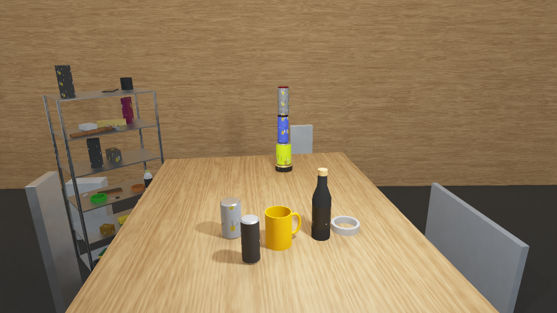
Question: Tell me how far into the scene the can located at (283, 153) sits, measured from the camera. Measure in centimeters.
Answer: Somewhere near 165 centimeters.

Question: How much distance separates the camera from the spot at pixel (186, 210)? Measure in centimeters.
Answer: That's 130 centimeters.

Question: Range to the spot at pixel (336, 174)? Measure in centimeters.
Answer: About 165 centimeters.

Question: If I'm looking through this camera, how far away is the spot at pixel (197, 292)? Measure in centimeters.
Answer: That's 86 centimeters.

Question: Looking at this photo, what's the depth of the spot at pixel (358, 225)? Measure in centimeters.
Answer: About 113 centimeters from the camera.

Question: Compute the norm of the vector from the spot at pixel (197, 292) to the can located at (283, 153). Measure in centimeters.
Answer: It comes to 90 centimeters.

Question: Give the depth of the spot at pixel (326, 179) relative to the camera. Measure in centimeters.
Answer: Estimated at 104 centimeters.

